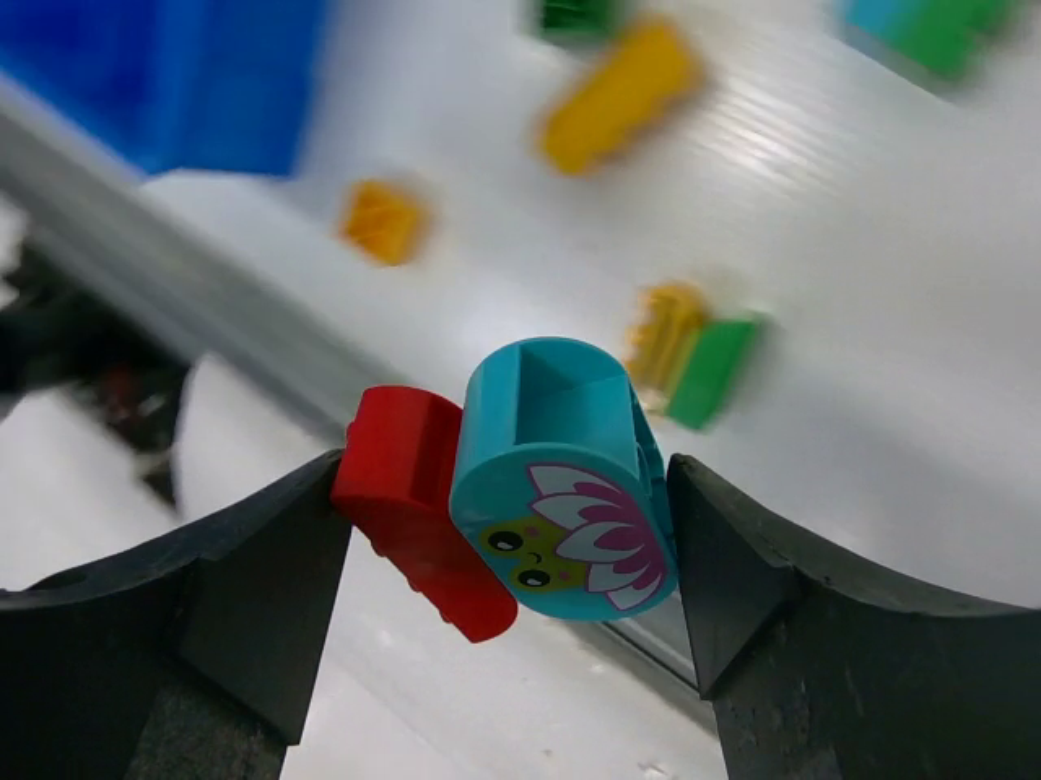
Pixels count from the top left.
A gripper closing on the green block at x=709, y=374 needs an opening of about 1.8 centimeters.
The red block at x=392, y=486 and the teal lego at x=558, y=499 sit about 3.3 centimeters from each other.
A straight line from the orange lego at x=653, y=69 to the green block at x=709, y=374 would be 11.2 centimeters long.
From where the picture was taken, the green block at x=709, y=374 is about 24.1 centimeters away.
